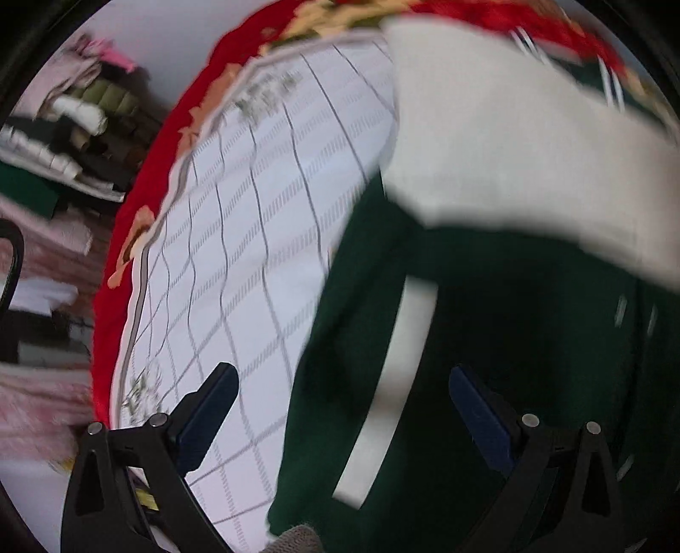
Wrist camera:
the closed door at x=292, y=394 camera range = Not in frame.
Distance (the red floral blanket at x=140, y=204, the point at x=536, y=132) = 55.8 centimeters.
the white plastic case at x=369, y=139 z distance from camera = Not in the image.
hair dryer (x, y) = Hair dryer not visible.
